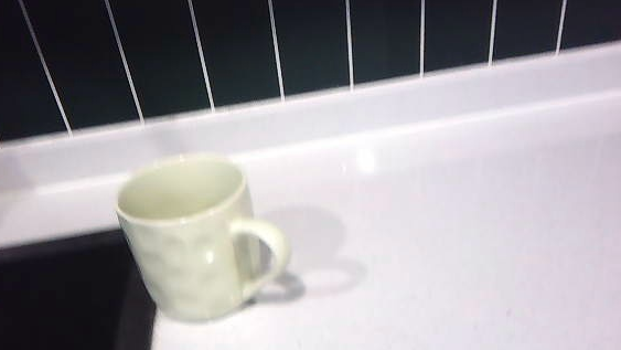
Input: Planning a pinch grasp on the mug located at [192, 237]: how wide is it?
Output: 8.6 centimeters.
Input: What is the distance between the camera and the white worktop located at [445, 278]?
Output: 35.6 centimeters.
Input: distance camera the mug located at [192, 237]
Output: 30.5 centimeters.
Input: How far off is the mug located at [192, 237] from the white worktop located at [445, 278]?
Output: 18.1 centimeters.
